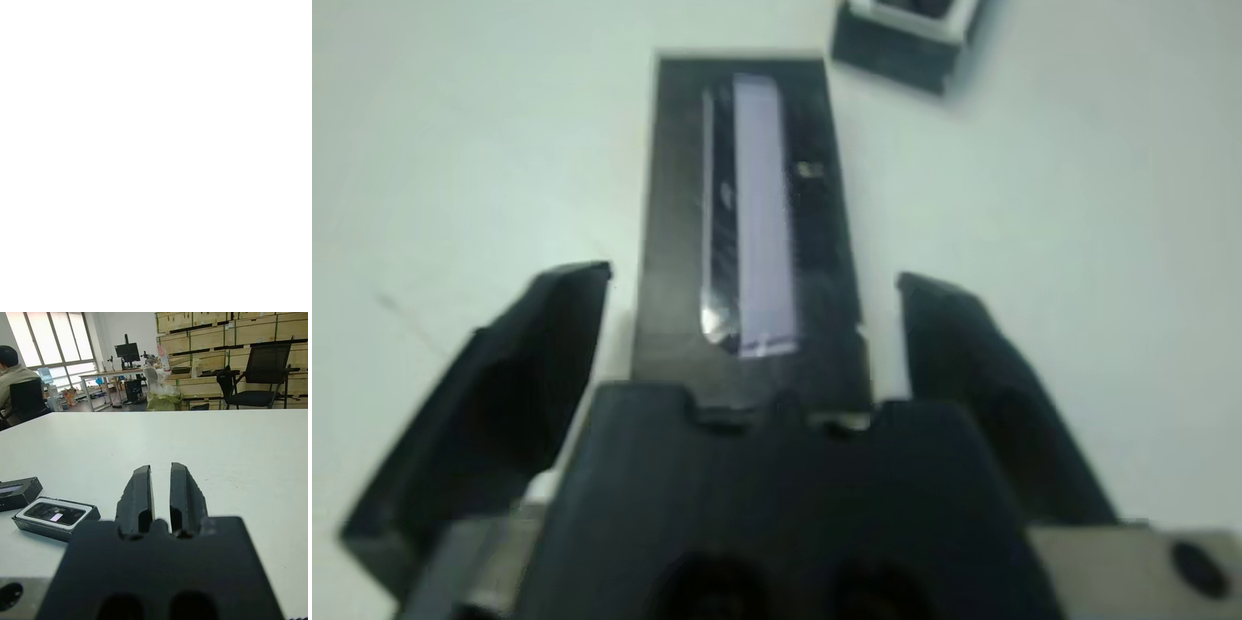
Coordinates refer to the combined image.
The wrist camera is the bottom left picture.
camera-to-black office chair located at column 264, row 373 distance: 2.06 m.
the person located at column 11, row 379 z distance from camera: 1.85 m.
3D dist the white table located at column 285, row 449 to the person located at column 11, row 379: 2.29 m.
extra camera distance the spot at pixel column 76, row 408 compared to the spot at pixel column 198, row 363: 1.40 m.
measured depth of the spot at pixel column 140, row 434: 0.58 m.
